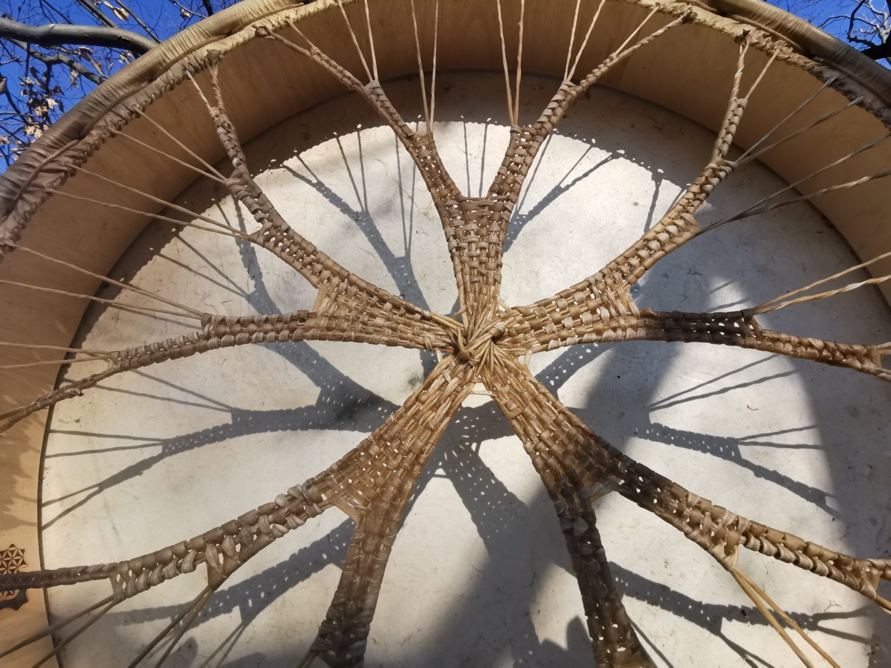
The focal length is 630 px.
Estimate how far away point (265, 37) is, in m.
0.350
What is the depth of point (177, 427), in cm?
35.4
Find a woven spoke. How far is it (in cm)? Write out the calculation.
Pixel: (296, 245)
Edges: (202, 95), (432, 331)
Size in pixels = √((432 − 202)² + (331 − 95)²) = 330 px
Real size ≈ 16.0 cm
Distance = focal length × real size / size in pixels = 630 × 16.0 / 330 = 30.5 cm
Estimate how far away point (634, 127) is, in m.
0.403
